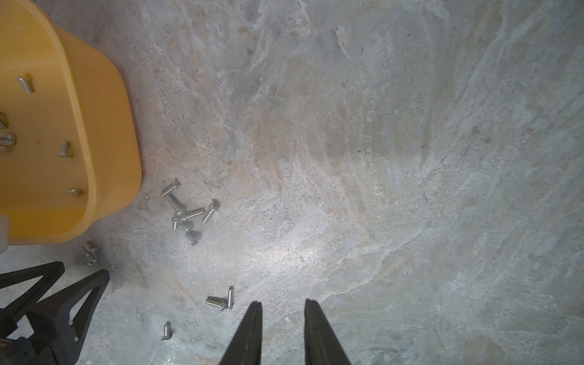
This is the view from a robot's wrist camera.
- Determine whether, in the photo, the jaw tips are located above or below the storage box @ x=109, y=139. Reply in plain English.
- In the photo, the jaw tips are below the storage box @ x=109, y=139.
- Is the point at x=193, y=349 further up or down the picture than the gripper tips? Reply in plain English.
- In the picture, the point at x=193, y=349 appears further down.
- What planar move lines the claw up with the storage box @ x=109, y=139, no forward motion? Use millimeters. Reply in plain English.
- 143mm to the left and 50mm up in the gripper's own frame.
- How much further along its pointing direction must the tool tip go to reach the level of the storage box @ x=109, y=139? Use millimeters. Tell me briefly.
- The storage box @ x=109, y=139: 104mm.
